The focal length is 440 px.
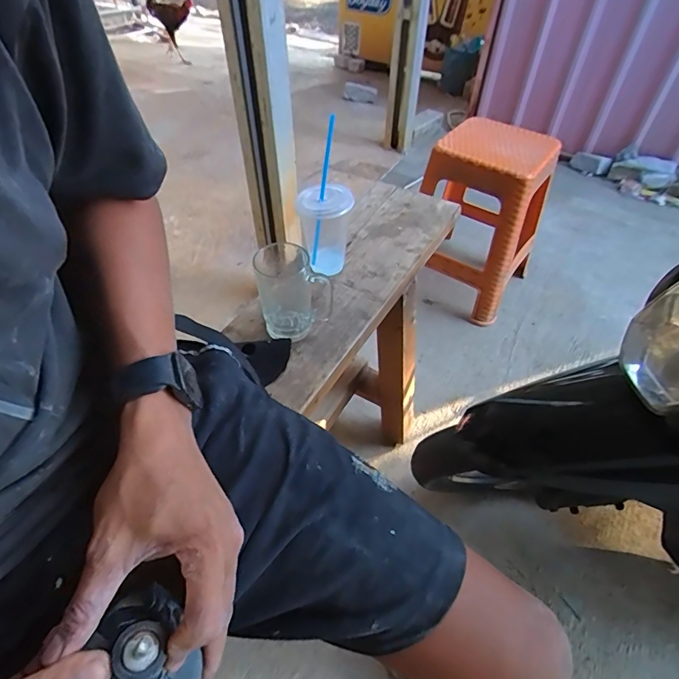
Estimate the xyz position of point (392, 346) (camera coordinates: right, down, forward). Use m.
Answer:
(0.104, 0.014, 0.861)

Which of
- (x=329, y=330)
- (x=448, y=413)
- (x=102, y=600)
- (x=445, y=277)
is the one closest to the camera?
(x=102, y=600)

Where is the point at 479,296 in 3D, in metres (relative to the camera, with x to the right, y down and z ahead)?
(0.415, -0.127, 1.308)

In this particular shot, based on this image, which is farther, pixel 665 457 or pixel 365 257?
pixel 365 257

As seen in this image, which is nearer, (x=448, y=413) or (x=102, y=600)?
(x=102, y=600)

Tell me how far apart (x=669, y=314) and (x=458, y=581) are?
39.1 centimetres

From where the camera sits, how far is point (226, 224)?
1.681m

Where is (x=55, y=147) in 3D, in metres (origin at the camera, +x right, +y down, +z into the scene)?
(-0.174, -0.118, 0.270)

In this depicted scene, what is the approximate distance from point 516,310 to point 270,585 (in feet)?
4.131

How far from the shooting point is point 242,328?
2.214 feet

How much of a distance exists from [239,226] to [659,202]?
1728 millimetres

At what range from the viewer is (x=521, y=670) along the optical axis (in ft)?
1.099

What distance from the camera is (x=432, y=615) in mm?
343

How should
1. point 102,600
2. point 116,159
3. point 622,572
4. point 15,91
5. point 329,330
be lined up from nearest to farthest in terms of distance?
point 15,91, point 102,600, point 116,159, point 329,330, point 622,572

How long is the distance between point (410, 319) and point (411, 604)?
0.559 m

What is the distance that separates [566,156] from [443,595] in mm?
2326

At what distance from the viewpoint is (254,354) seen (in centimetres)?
60.4

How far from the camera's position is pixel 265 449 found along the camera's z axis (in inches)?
15.33

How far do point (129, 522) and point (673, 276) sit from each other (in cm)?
60.5

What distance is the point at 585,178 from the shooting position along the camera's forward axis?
2054 mm

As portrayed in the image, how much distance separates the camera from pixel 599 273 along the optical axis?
1507 mm

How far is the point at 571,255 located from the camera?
5.185ft
